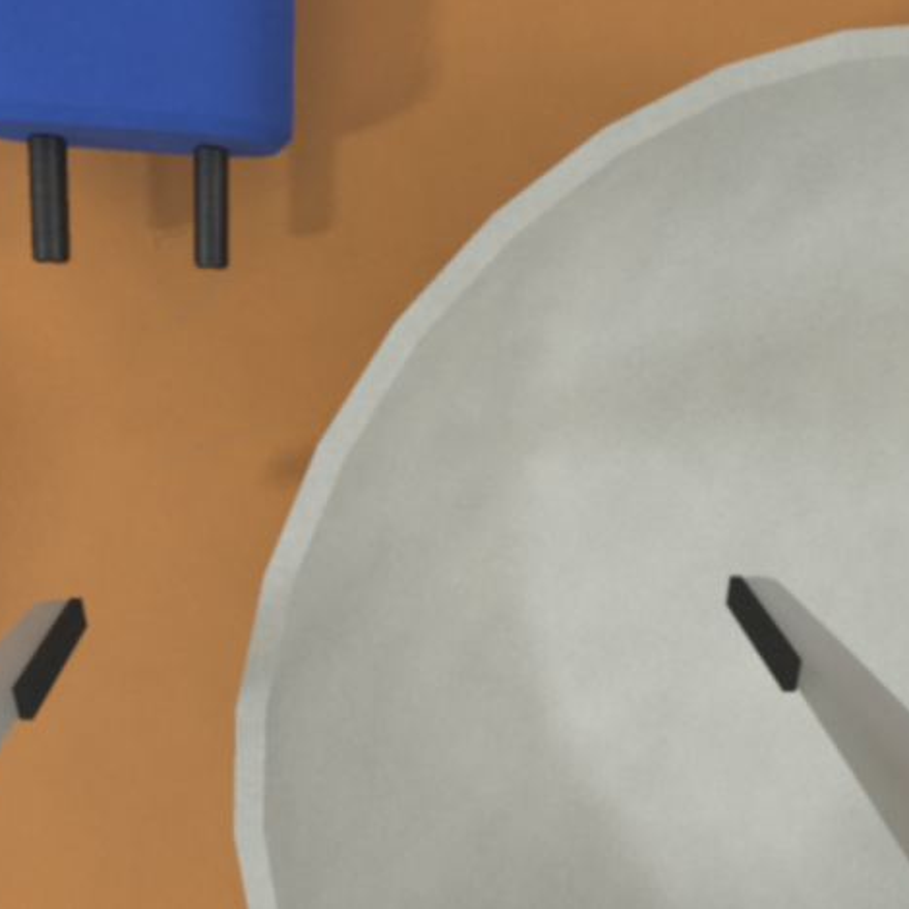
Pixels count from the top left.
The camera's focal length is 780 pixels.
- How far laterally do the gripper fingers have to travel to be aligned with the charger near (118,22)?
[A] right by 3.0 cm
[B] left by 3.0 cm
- B
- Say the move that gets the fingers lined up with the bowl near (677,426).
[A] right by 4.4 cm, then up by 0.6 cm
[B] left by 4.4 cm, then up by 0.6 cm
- A
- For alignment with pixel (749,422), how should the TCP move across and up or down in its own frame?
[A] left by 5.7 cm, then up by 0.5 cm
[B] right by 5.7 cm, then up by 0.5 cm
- B
